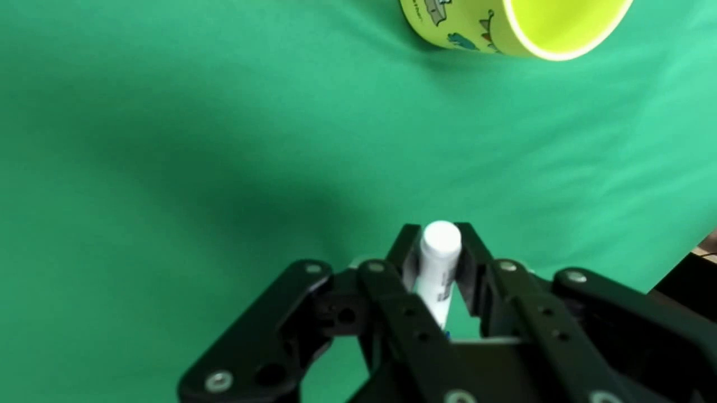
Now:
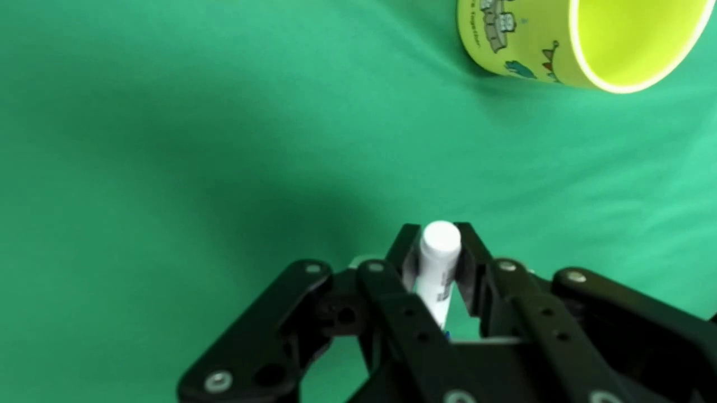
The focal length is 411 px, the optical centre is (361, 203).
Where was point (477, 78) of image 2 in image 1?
[423, 52]
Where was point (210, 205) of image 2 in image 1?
[157, 202]
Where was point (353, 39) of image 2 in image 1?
[291, 20]
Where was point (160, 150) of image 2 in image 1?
[96, 150]
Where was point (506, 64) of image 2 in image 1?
[448, 36]
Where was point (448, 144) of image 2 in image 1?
[400, 123]
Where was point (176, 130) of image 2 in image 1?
[111, 127]
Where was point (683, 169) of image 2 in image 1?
[634, 131]
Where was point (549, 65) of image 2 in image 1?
[487, 35]
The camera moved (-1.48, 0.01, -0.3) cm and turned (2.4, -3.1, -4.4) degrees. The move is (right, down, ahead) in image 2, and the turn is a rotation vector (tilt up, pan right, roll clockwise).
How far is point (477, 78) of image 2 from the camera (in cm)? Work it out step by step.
Match in image 1: (423, 52)
Lens distortion: small
With the camera's turn undone = (423, 52) rotated by (-2.4, 3.1, 4.4) degrees = (456, 76)
Parallax in x = 456 - 477 = -21 px
Pixels from centre = 456 - 361 = 95 px
Depth = (focal length * move right - pixels from centre * move ahead) / parallax = (411 * (-1.48) - 95 * (-0.3)) / (-21) = (-608.28 - (-28.5)) / (-21) = -579.78 / (-21) = 27.6 cm
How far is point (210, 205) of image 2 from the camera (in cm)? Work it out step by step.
Match in image 1: (157, 202)
Lens distortion: small
With the camera's turn undone = (157, 202) rotated by (-2.4, 3.1, 4.4) degrees = (184, 205)
Parallax in x = 184 - 210 = -26 px
Pixels from centre = 184 - 361 = -177 px
Depth = (focal length * move right - pixels from centre * move ahead) / parallax = (411 * (-1.48) - (-177) * (-0.3)) / (-26) = (-608.28 - 53.1) / (-26) = -661.38 / (-26) = 25.4 cm
